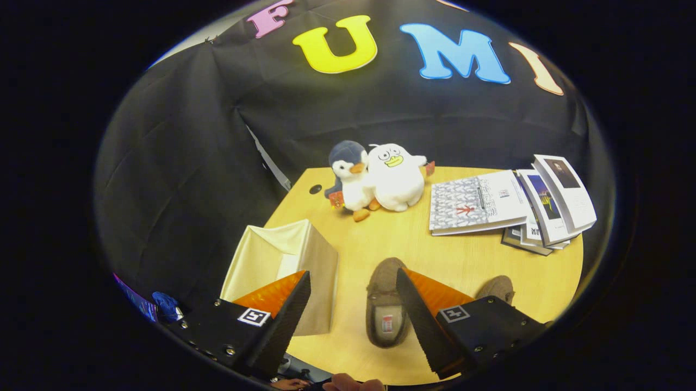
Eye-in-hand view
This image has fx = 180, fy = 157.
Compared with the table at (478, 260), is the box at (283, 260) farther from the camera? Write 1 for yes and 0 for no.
1
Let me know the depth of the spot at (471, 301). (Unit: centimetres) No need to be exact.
That's 7 cm.
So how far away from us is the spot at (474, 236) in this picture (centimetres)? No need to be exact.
The camera is 37 cm from the spot at (474, 236).
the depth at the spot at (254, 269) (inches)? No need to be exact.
Roughly 15 in from the viewpoint.
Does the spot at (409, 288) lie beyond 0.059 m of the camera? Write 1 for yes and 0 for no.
1
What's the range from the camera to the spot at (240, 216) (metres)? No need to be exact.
Maybe 0.87 m.
